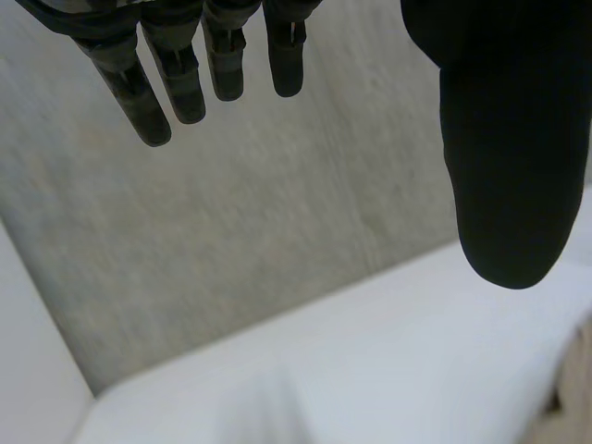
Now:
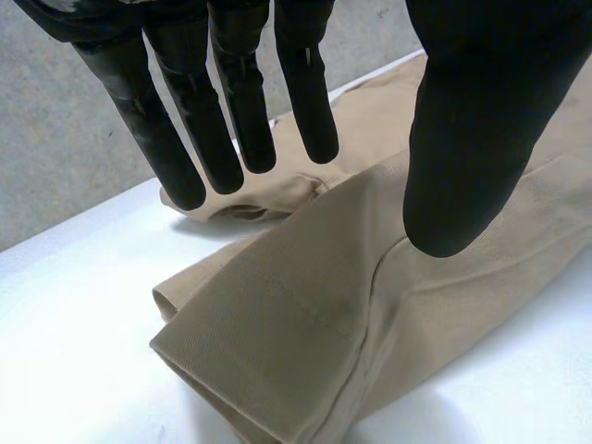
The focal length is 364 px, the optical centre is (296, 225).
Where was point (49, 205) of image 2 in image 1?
[197, 330]
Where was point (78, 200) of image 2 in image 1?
[221, 327]
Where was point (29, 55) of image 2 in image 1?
[209, 203]
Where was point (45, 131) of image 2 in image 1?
[208, 265]
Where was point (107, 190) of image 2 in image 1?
[248, 319]
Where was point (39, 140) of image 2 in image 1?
[201, 272]
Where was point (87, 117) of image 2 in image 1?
[243, 254]
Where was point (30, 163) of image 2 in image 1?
[190, 291]
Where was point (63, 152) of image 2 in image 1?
[218, 283]
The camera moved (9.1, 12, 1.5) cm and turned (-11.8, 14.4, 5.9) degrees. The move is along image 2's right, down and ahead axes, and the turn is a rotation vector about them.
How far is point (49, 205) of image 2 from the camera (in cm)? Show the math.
Same point in image 1: (197, 330)
Lens distortion: small
Corrected for the turn = (197, 330) rotated by (11.8, -14.4, -5.9) degrees = (105, 274)
Disparity in y = 274 − 205 = 69 px
Pixels from centre = 274 − 225 = 49 px
Depth = (focal length × move down − pixels from centre × move ahead) ÷ disparity = (364 × 12 − 49 × 1.5) ÷ 69 = (4368 − 73.5) ÷ 69 = 4294.5 ÷ 69 = 62.2 cm
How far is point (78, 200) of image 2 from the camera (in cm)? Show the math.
Same point in image 1: (221, 327)
Lens distortion: small
Corrected for the turn = (221, 327) rotated by (11.8, -14.4, -5.9) degrees = (131, 267)
Disparity in y = 267 − 200 = 67 px
Pixels from centre = 267 − 225 = 42 px
Depth = (focal length × move down − pixels from centre × move ahead) ÷ disparity = (364 × 12 − 42 × 1.5) ÷ 67 = (4368 − 63) ÷ 67 = 4305 ÷ 67 = 64.3 cm
